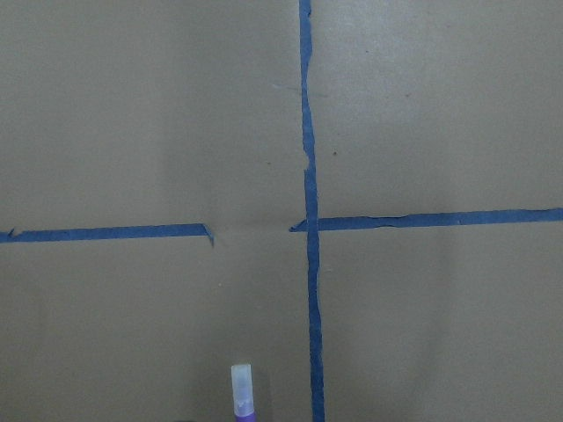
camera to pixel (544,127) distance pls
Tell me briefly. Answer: Estimated at 315mm.
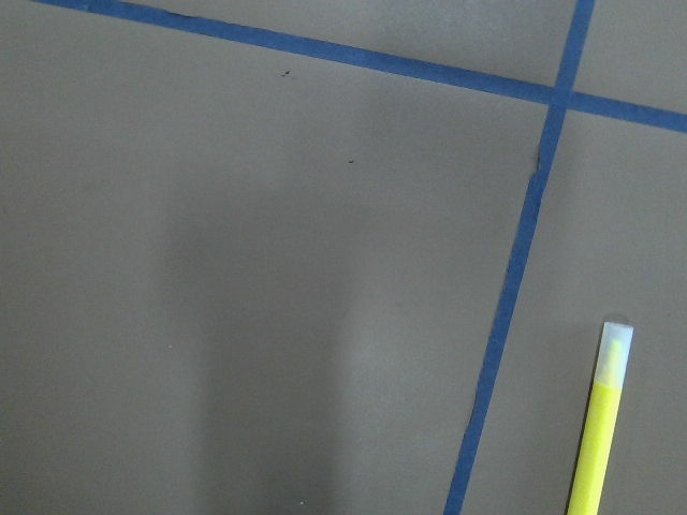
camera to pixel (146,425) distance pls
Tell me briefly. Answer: Estimated at 322mm.
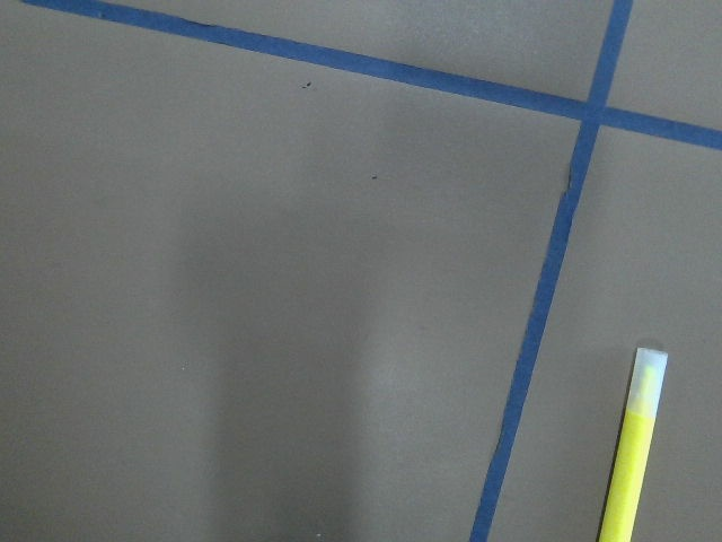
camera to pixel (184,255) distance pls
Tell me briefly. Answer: Estimated at 312mm.
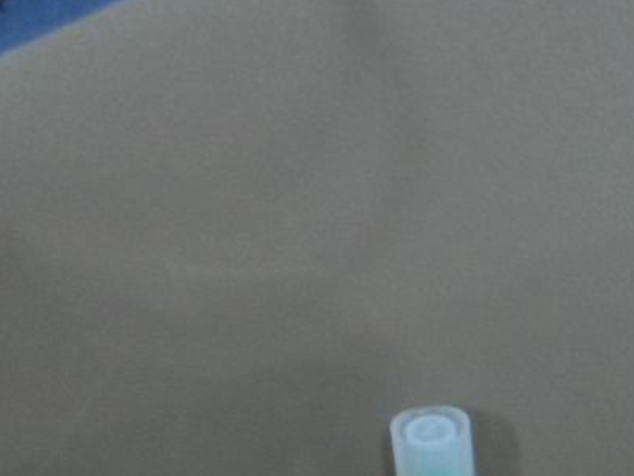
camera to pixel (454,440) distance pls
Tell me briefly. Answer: Estimated at 143mm.
